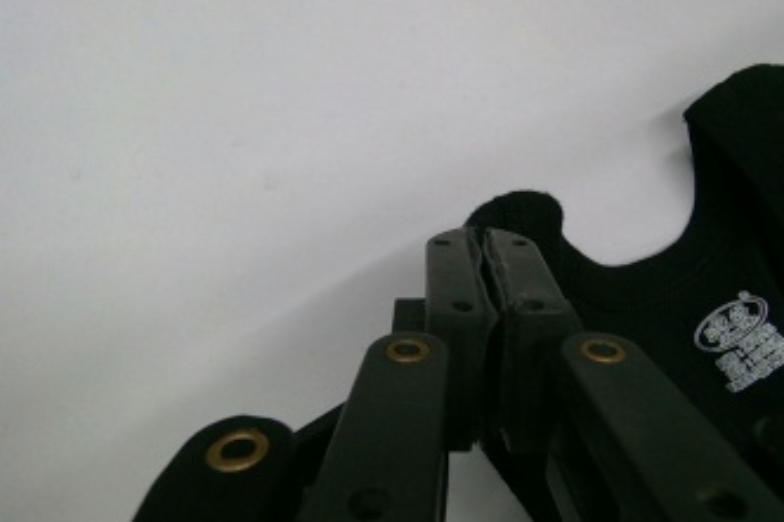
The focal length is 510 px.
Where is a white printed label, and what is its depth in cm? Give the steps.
Pixel: (749, 322)
Opposite edges: (725, 305), (773, 372)
Apparent size = √((773 − 725)² + (372 − 305)²) = 82 px
True size ≈ 2.4 cm
Distance from the camera = focal length × true size / apparent size = 510 × 2.4 / 82 = 14.9 cm
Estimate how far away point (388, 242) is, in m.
0.172
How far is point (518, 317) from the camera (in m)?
0.085
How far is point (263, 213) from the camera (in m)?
0.171
